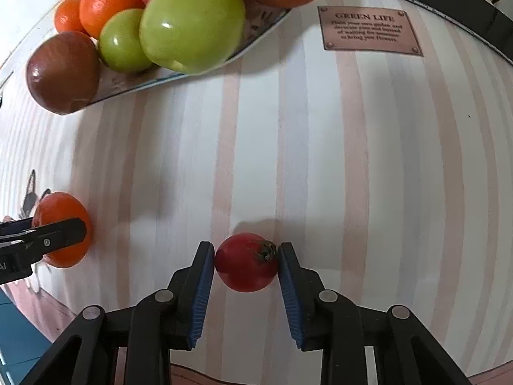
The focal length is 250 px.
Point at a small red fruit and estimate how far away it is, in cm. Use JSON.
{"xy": [245, 261], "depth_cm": 10.7}
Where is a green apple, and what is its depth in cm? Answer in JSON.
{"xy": [192, 22], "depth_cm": 9.0}
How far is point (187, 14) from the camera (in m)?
0.088
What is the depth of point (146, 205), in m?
0.166
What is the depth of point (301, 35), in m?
0.147
